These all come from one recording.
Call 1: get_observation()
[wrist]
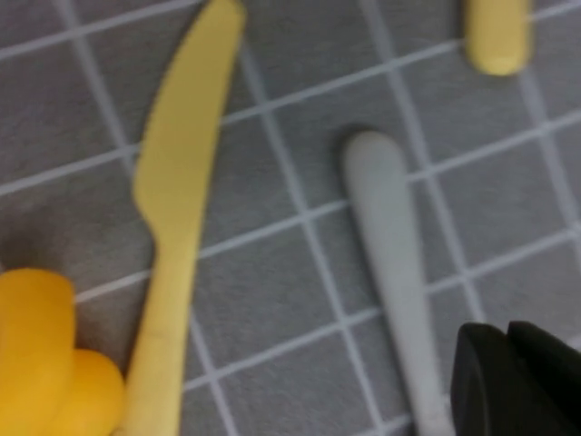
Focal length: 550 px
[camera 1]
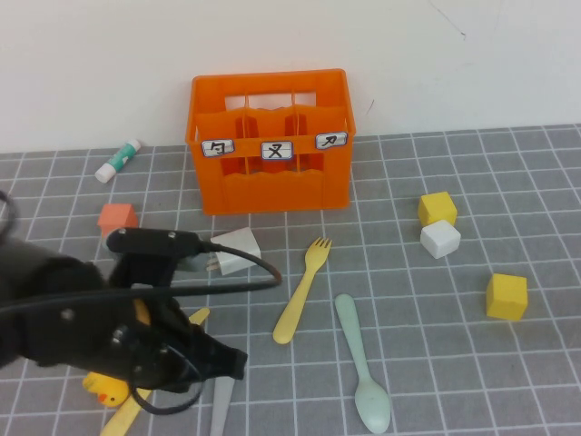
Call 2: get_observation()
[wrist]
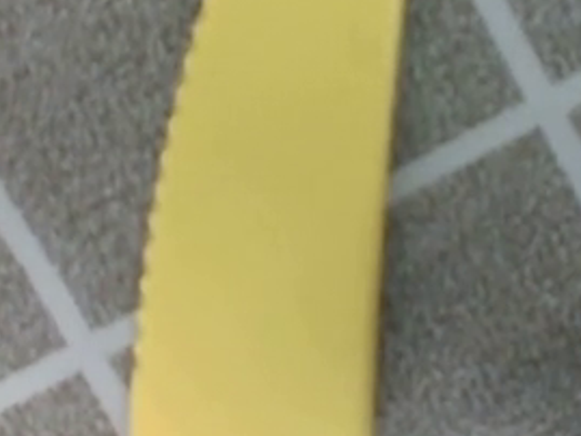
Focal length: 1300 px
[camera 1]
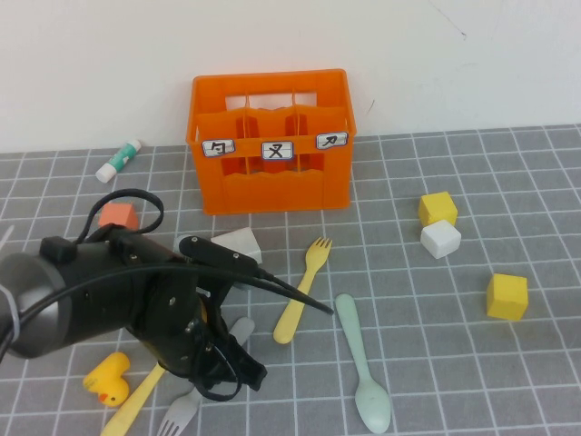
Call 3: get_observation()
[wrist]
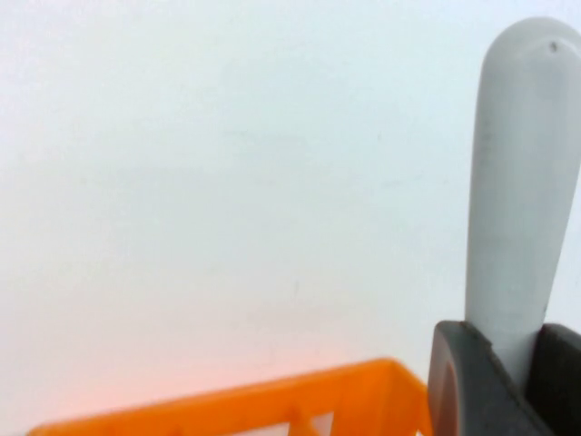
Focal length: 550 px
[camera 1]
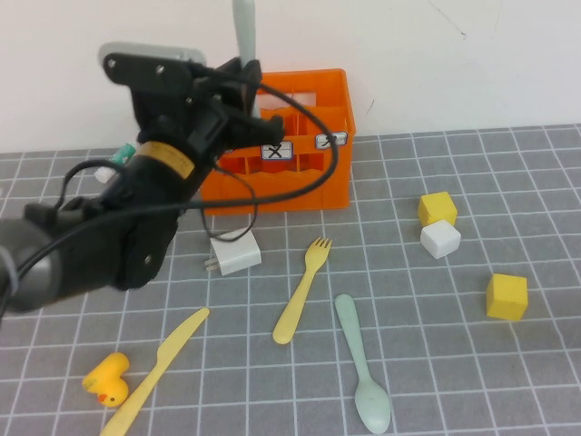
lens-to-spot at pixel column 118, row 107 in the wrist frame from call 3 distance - 260 millimeters.
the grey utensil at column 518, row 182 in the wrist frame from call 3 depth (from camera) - 117 millimeters.
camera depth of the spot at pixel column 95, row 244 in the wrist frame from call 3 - 268 millimeters.
